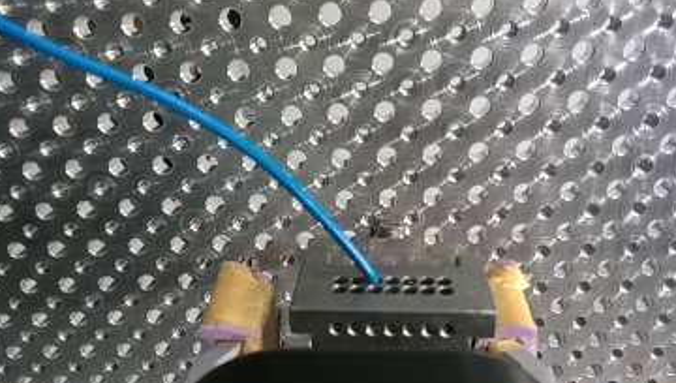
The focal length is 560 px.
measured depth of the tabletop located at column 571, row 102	236 mm.
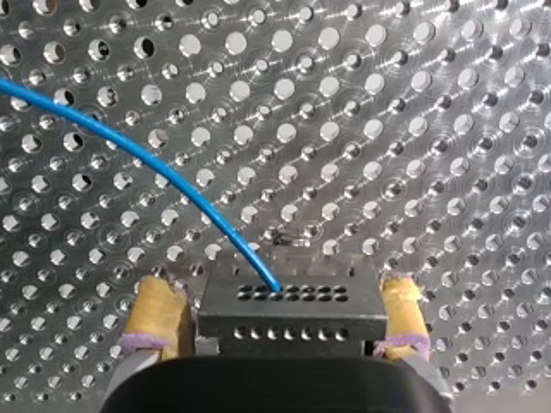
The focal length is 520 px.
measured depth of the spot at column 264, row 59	232 mm.
